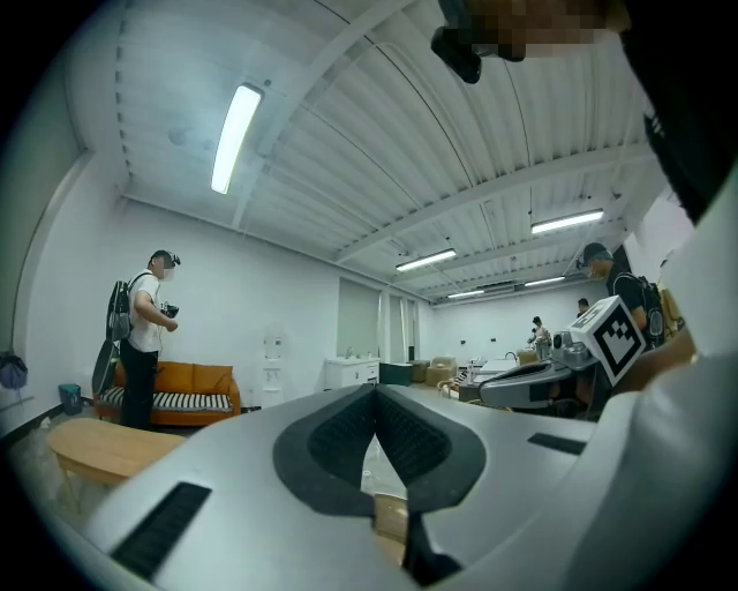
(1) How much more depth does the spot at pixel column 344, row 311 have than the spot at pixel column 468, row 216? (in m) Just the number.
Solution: 1.42
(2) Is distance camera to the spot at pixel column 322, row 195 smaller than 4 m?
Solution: Yes.
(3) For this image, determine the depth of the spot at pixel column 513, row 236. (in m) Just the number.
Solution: 2.58
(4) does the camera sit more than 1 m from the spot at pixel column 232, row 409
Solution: Yes.
